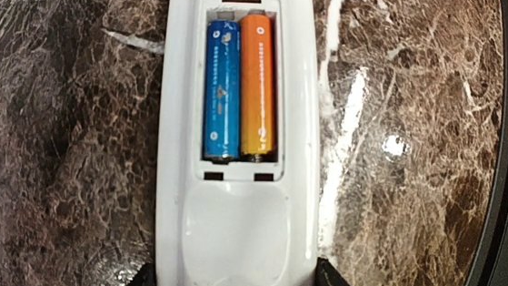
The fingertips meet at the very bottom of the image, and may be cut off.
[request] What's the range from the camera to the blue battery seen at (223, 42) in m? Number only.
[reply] 0.092
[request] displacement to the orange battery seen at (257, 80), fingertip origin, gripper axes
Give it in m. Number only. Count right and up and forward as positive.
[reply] 0.006, 0.059, 0.022
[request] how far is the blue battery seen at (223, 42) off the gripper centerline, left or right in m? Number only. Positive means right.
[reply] -0.004
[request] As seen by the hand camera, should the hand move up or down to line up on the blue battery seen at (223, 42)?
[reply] up
